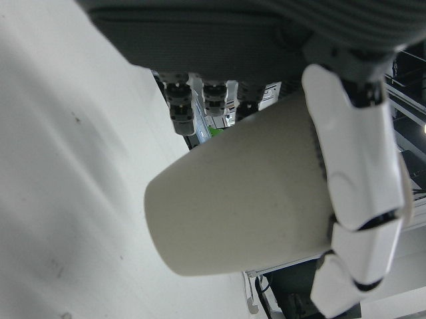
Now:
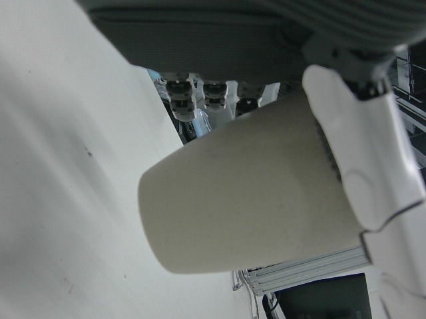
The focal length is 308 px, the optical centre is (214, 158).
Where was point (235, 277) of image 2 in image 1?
hidden
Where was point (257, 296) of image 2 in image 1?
[251, 277]
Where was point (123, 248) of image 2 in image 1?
[118, 227]
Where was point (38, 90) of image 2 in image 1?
[13, 39]
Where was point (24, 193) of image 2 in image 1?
out of view
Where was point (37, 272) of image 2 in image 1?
[17, 252]
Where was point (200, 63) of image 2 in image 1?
on the gripper
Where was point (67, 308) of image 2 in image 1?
[56, 295]
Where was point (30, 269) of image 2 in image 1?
[8, 249]
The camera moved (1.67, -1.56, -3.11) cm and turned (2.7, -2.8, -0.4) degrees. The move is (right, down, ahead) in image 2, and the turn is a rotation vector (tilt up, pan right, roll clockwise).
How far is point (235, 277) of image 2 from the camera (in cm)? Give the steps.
Same point in image 1: hidden, so can't triangulate
Depth ≈ 66.8 cm
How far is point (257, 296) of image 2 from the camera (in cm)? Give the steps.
Same point in image 1: (251, 277)
Lens distortion: small
Corrected for the turn = (251, 277) rotated by (-2.7, 2.8, 0.4) degrees = (266, 295)
Parallax in x = 266 - 257 = 9 px, too small to triangulate
Depth ≈ 80.7 cm
